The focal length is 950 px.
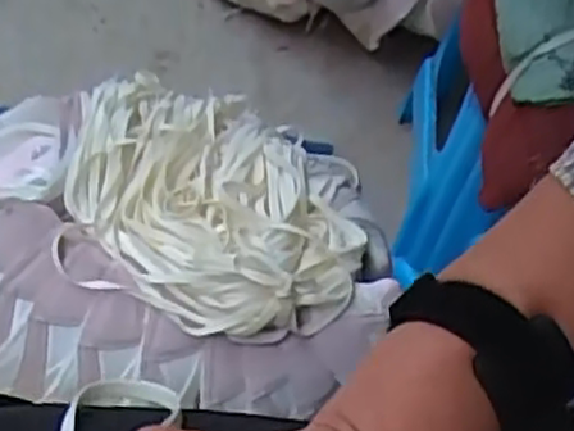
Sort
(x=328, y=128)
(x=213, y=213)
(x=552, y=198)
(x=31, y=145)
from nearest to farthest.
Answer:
(x=552, y=198)
(x=213, y=213)
(x=31, y=145)
(x=328, y=128)

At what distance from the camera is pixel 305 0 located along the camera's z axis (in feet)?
3.78

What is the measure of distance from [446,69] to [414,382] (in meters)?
0.73

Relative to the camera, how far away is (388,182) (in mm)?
1175

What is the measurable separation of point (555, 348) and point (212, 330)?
1.324ft

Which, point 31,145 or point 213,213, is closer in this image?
point 213,213

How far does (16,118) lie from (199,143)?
0.23 m

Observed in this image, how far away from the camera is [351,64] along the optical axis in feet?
3.92

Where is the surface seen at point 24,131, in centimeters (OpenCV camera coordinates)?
(-26.3, -8.4, 96.1)

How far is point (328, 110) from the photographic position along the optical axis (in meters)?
1.13

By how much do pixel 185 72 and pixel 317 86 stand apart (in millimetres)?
161

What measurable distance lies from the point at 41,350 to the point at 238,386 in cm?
15.0

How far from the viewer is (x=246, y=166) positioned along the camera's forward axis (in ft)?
2.67

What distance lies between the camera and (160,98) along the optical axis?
2.957 feet

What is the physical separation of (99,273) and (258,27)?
575 millimetres

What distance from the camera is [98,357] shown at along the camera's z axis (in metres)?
0.71

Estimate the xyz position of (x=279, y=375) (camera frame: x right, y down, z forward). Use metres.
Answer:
(-0.005, 0.120, 0.717)

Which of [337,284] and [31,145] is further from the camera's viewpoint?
[31,145]

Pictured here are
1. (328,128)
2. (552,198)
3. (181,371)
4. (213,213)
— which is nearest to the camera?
(552,198)

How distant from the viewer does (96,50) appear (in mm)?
1233

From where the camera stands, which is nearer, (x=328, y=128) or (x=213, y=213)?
(x=213, y=213)

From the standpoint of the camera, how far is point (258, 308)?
0.69 m

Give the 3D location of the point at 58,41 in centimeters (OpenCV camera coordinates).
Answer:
(-29.7, -22.6, 124.6)
